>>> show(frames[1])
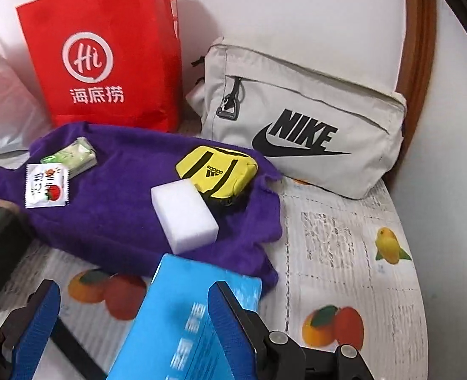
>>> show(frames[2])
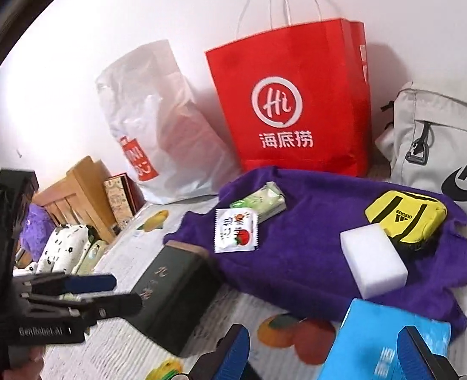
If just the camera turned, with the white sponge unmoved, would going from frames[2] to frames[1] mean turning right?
yes

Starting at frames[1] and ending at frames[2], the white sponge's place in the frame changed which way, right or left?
right

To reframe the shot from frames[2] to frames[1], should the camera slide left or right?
right

